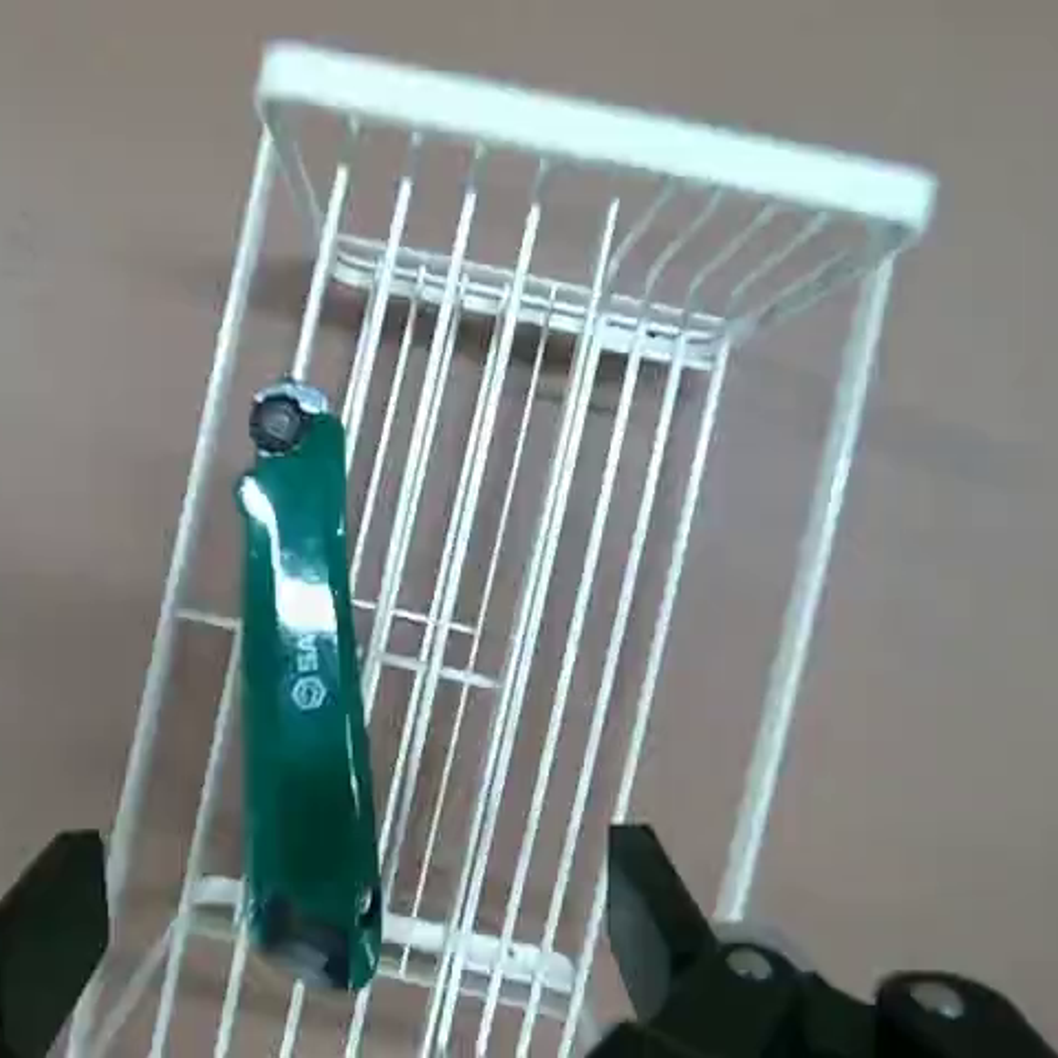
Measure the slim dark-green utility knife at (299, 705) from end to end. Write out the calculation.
Real size ≈ 16.2 cm
Opposite edges: (276, 385), (319, 980)
Size in the image = √((319 - 276)² + (980 - 385)²) = 597 px
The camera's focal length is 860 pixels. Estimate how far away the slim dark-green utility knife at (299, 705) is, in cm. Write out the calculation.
Depth = focal length × real size / size in the image = 860 × 16.2 / 597 = 23.3 cm
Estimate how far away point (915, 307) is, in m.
0.389
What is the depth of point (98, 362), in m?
0.396
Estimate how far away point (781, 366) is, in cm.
39.1
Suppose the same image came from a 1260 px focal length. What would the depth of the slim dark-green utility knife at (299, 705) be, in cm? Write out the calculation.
Depth = focal length × real size / size in the image = 1260 × 16.2 / 597 = 34.2 cm
